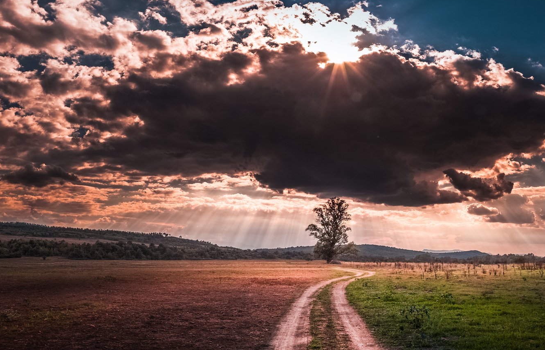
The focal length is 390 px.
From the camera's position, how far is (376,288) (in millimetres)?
32874

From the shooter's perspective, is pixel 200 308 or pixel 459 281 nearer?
pixel 200 308

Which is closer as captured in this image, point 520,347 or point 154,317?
point 520,347

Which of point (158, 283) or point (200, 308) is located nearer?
point (200, 308)

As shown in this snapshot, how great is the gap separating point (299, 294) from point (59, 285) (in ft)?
70.4

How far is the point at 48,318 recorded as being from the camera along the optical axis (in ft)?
66.3

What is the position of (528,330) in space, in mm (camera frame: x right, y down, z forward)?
(10523, 6439, 14888)

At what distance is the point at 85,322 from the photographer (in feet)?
62.9

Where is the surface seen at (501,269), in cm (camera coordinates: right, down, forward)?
(3530, 1456, 5611)

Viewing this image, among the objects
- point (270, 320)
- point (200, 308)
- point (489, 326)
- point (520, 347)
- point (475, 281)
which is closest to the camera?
point (520, 347)

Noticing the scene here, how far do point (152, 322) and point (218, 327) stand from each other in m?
3.62

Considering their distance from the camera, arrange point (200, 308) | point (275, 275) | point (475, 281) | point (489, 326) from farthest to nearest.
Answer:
1. point (275, 275)
2. point (475, 281)
3. point (200, 308)
4. point (489, 326)

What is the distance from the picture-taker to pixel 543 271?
4500 centimetres

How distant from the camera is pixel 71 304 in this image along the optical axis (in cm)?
2473

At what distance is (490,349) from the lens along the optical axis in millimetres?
12731

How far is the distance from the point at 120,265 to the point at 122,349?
68957mm

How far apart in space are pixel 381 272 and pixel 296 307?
4126 centimetres

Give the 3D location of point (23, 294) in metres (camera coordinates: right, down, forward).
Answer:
(-17.83, 8.66, 29.76)

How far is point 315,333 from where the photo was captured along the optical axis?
52.6 ft

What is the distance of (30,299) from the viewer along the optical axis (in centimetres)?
2675

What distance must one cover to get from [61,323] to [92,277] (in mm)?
28651

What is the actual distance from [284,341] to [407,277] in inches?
1372

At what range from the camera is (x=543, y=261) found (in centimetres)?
7458
